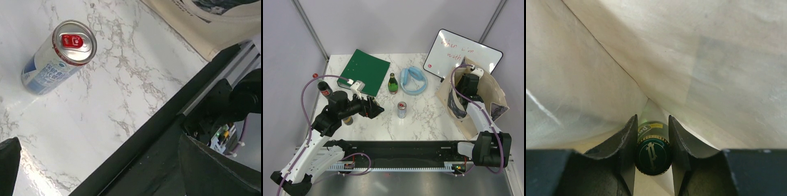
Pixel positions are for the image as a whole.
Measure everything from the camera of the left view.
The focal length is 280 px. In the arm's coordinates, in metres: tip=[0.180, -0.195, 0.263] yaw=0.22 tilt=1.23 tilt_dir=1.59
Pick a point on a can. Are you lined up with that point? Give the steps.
Can: at (60, 57)
Going straight down, the gripper lands at: (2, 172)
Offset right in the picture ≈ 0.023 m
Offset up in the picture ≈ 0.113 m
Picture right, in the arm's axes = (cos(yaw), sin(yaw)) = (cos(0.22), sin(0.22)) = (0.976, 0.218)
Picture up, in the arm's axes = (-sin(yaw), cos(yaw)) = (-0.218, 0.976)
Move = offset right × picture right + offset up × picture up = 0.023 × (0.976, 0.218) + 0.113 × (-0.218, 0.976) = (-0.002, 0.115) m
Target = tip + move = (0.180, -0.195) + (-0.002, 0.115) = (0.178, -0.080) m
Length of the move = √((-0.002)² + 0.115²) = 0.115 m
Lined up (within 0.02 m)? 0.115 ≥ 0.02, so no
